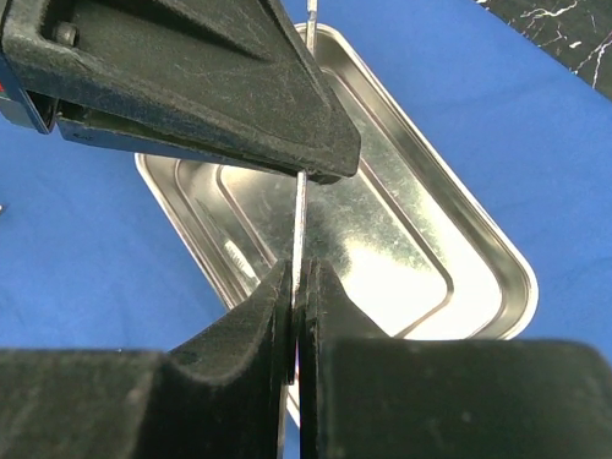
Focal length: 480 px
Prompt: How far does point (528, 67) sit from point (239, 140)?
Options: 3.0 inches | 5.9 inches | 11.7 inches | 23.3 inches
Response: 11.7 inches

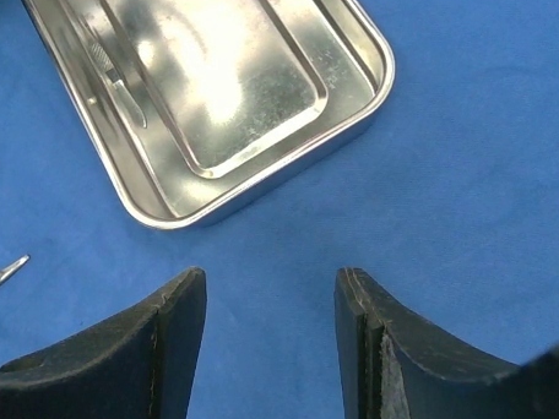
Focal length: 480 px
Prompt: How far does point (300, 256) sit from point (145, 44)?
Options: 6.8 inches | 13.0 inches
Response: 6.8 inches

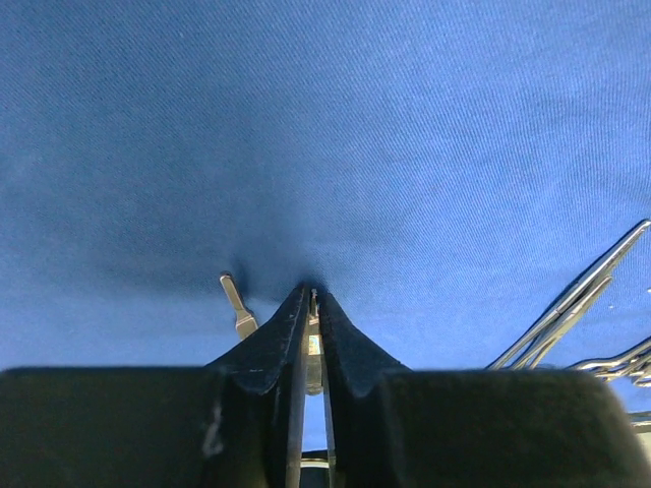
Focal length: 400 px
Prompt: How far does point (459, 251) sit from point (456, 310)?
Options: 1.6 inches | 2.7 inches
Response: 1.6 inches

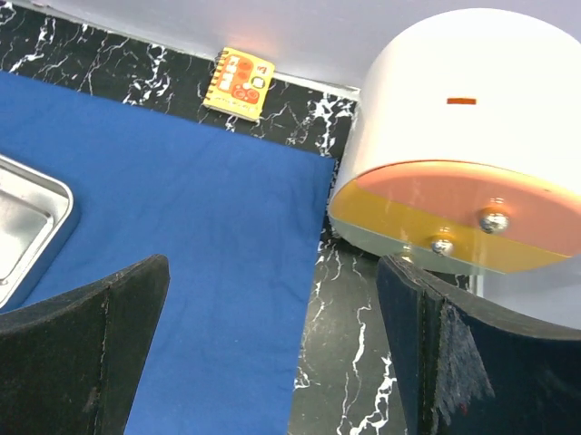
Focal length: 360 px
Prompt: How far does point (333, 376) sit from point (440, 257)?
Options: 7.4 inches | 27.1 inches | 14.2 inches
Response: 7.4 inches

